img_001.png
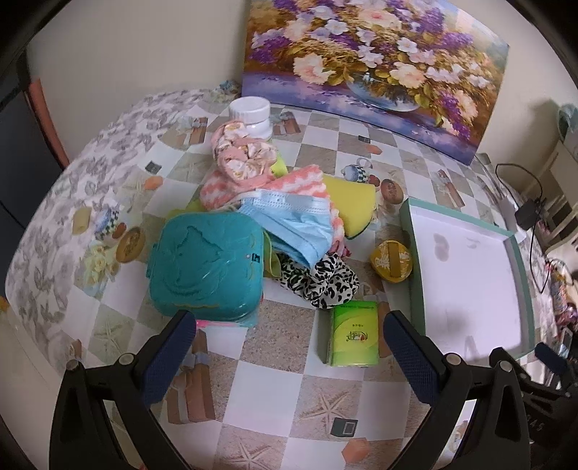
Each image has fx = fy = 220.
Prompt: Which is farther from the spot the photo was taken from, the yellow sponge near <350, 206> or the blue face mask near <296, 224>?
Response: Between the yellow sponge near <350, 206> and the blue face mask near <296, 224>, the one lying at greater depth is the yellow sponge.

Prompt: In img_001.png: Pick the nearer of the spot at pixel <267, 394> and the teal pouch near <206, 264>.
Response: Of the spot at pixel <267, 394> and the teal pouch near <206, 264>, the shallower in depth is the teal pouch near <206, 264>.

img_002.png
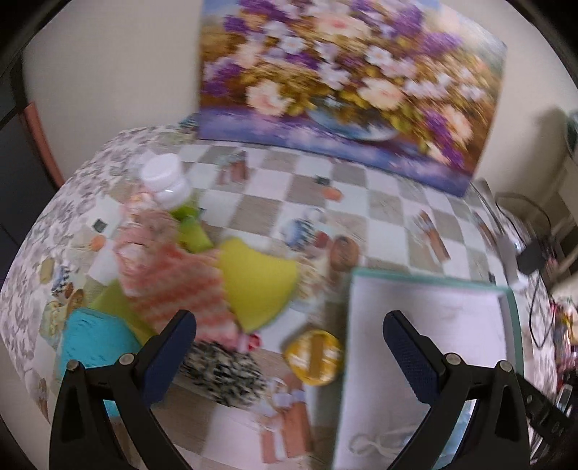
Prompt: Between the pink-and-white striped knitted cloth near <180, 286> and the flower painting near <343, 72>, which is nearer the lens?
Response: Of the flower painting near <343, 72> and the pink-and-white striped knitted cloth near <180, 286>, the lower depth value goes to the pink-and-white striped knitted cloth.

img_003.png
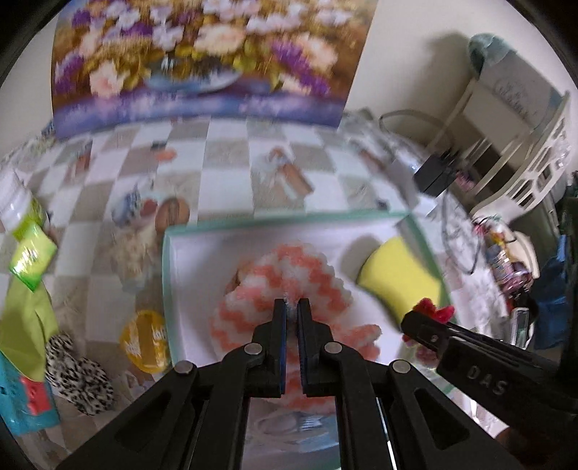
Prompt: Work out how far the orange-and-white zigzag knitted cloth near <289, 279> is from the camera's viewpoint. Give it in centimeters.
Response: The distance from the camera to the orange-and-white zigzag knitted cloth near <289, 279> is 13.1 cm.

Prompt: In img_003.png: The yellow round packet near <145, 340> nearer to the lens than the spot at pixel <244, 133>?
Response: yep

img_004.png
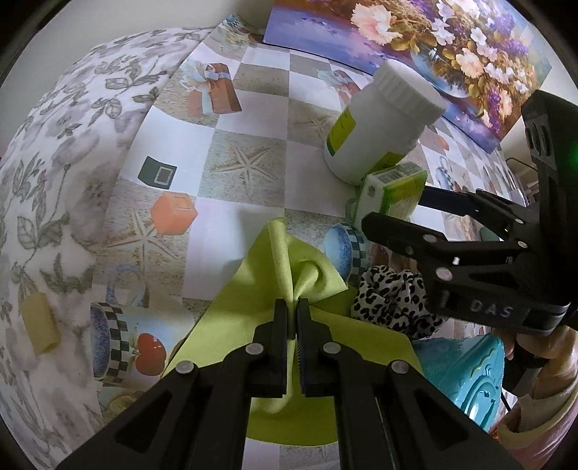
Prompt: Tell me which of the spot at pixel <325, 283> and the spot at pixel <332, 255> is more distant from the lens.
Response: In this photo, of the spot at pixel <325, 283> and the spot at pixel <332, 255>, the more distant one is the spot at pixel <332, 255>.

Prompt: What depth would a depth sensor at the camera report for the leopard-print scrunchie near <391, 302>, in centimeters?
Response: The leopard-print scrunchie near <391, 302> is at a depth of 13.3 cm.

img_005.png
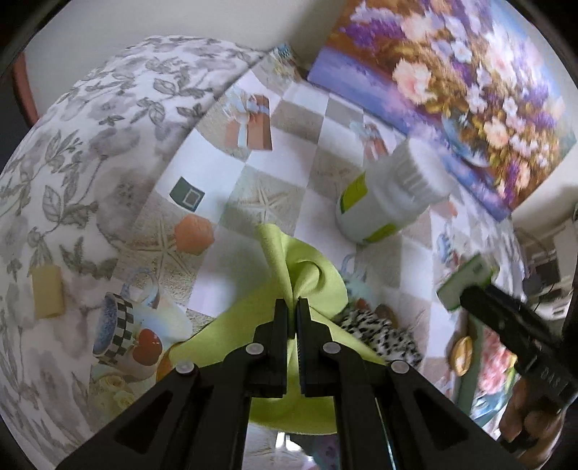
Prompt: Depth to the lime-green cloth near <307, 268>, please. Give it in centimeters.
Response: As far as I can tell, the lime-green cloth near <307, 268> is 12.4 cm from the camera.

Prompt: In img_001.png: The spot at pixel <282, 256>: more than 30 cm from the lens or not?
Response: nope

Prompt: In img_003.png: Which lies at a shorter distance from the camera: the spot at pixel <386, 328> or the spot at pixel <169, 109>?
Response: Looking at the spot at pixel <386, 328> and the spot at pixel <169, 109>, what sits nearer the lens is the spot at pixel <386, 328>.

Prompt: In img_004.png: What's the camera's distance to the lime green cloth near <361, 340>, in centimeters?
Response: The distance between the lens and the lime green cloth near <361, 340> is 11.8 cm.

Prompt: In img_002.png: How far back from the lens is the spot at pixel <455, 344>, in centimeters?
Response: The distance between the lens and the spot at pixel <455, 344> is 19.8 cm.

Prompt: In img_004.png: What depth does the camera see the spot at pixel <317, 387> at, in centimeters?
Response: The range from the camera to the spot at pixel <317, 387> is 6.5 cm.

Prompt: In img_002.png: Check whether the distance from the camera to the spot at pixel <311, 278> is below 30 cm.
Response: yep

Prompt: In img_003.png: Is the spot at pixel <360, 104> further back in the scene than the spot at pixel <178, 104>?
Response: yep

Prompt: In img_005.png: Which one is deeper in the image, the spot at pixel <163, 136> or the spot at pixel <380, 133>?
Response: Of the spot at pixel <380, 133> and the spot at pixel <163, 136>, the one farther from the camera is the spot at pixel <380, 133>.

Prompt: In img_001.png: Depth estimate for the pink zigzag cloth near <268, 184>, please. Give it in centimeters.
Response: The camera is separated from the pink zigzag cloth near <268, 184> by 20.7 cm.

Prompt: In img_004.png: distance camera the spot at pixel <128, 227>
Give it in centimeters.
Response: The camera's distance to the spot at pixel <128, 227> comes out to 11.0 cm.

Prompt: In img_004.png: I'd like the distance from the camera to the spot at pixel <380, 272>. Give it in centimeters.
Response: Measured from the camera, the spot at pixel <380, 272> is 14.5 cm away.

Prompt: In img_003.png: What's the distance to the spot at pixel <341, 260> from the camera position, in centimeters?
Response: The z-distance from the camera to the spot at pixel <341, 260> is 23.5 cm.

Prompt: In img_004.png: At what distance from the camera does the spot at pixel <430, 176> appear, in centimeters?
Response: The z-distance from the camera to the spot at pixel <430, 176> is 22.1 cm.

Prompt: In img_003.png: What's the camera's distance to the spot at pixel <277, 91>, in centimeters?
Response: From the lens, the spot at pixel <277, 91> is about 30.7 cm away.

